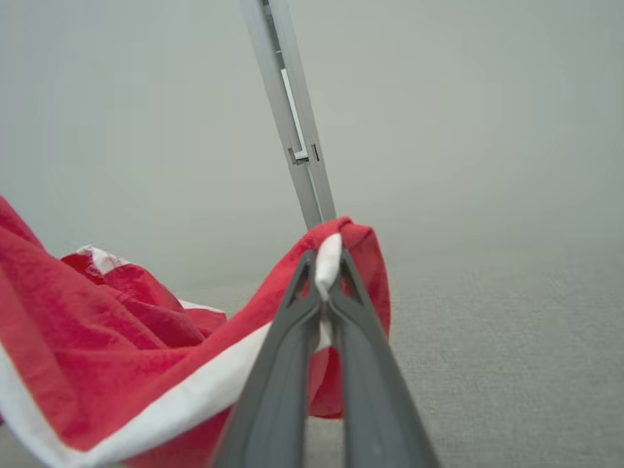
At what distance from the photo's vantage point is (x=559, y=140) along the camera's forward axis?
0.56 meters

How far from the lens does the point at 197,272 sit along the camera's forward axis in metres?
0.86

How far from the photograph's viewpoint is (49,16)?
645 mm

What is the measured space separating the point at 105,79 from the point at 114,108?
5.9cm

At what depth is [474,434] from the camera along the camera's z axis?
0.21 meters

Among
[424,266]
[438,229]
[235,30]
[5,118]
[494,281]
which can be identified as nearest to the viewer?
[494,281]

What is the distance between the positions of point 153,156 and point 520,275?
2.464 ft

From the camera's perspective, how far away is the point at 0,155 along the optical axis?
0.82 meters

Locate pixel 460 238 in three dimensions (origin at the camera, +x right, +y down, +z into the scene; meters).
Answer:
(0.316, 0.009, 0.676)

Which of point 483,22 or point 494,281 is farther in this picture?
point 483,22

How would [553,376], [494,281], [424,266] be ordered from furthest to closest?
[424,266]
[494,281]
[553,376]

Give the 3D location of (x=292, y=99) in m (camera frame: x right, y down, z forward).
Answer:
(-0.037, -0.263, 0.624)

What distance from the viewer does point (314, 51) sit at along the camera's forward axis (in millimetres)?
577

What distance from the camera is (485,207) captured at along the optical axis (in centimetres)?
63.8

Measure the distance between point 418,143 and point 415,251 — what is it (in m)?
0.23

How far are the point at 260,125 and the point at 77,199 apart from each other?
0.56m

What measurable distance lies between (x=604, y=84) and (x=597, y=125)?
68 millimetres

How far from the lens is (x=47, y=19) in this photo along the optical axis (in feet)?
2.13

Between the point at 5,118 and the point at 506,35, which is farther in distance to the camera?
the point at 5,118

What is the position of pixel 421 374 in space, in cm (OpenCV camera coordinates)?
(9.1, 11.6, 26.3)

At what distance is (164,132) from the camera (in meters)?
0.71

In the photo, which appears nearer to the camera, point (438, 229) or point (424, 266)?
point (424, 266)

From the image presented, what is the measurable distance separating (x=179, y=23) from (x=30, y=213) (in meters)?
0.70
